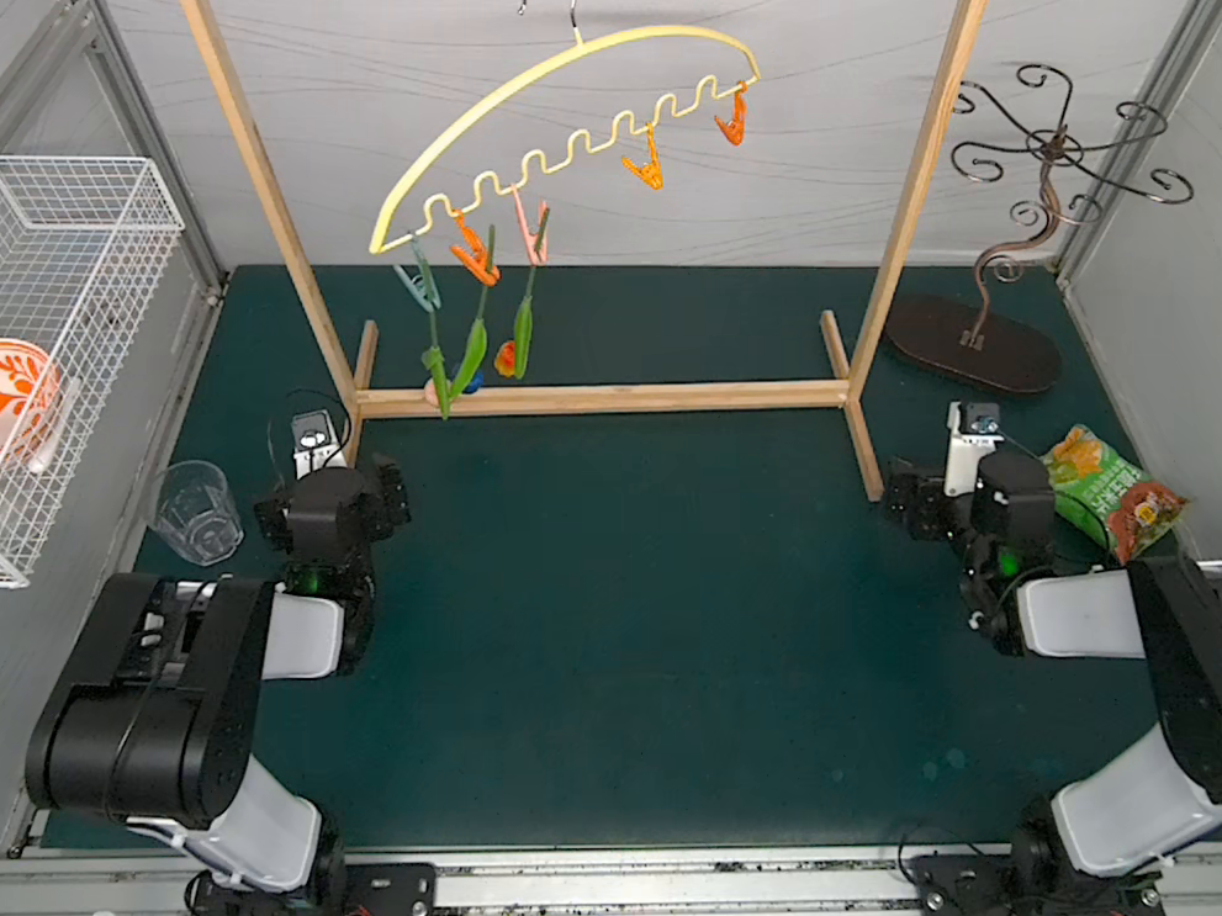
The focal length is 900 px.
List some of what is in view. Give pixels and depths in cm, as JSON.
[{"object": "clear drinking glass", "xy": [196, 514], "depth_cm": 97.1}]
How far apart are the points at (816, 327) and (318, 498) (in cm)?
69.4
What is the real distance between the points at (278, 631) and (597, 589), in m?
0.403
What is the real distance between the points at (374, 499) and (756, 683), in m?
0.412
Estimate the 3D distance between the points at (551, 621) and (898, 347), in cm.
55.9
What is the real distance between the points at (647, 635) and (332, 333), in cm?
46.1
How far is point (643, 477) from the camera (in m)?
1.025
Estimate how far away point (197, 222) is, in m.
1.194
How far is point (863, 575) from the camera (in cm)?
102.8
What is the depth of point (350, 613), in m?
0.726
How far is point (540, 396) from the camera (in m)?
1.062
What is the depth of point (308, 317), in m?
0.933
